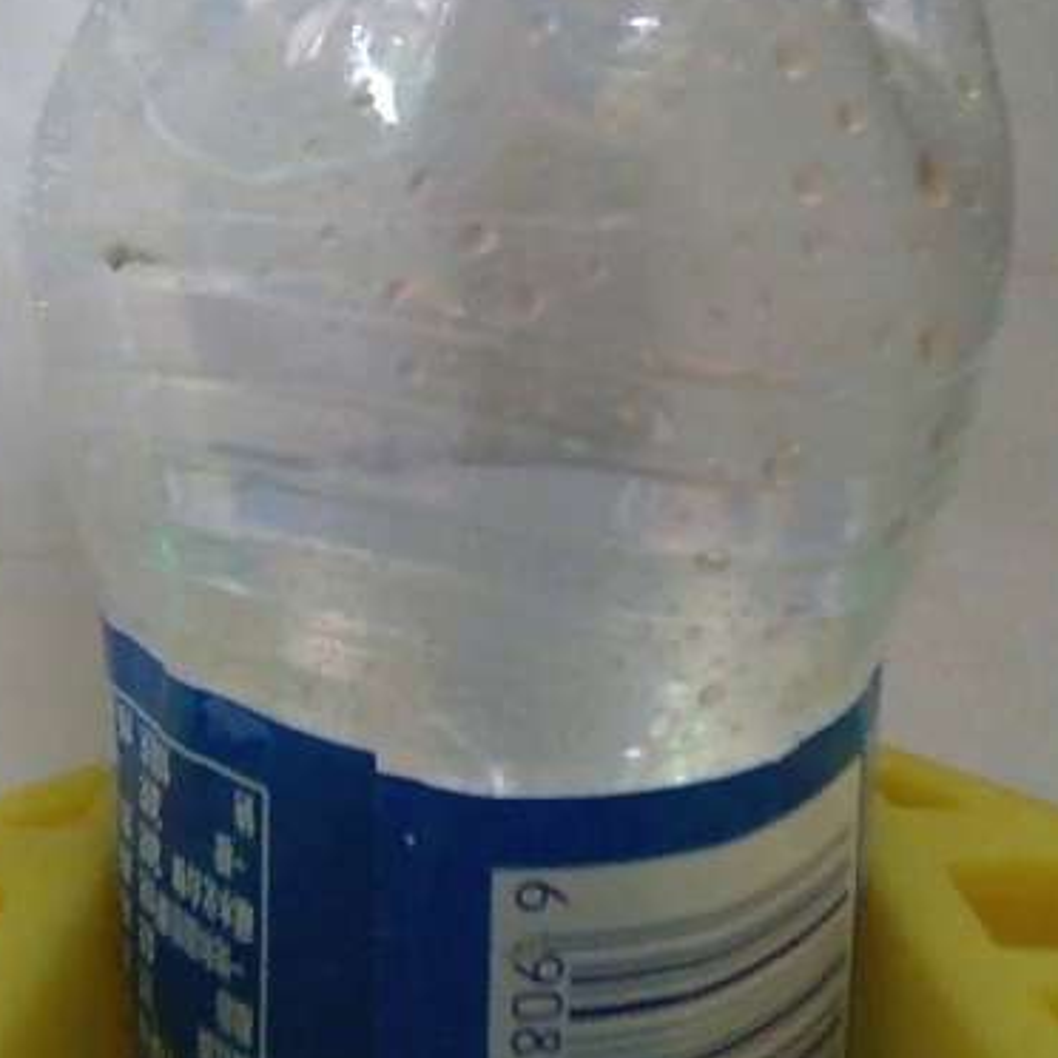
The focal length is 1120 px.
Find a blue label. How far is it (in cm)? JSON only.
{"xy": [334, 914], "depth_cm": 5.9}
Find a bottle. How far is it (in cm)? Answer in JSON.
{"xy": [453, 453], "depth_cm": 6.6}
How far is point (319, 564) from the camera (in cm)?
6.4
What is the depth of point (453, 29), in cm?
9.0
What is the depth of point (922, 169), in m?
0.108
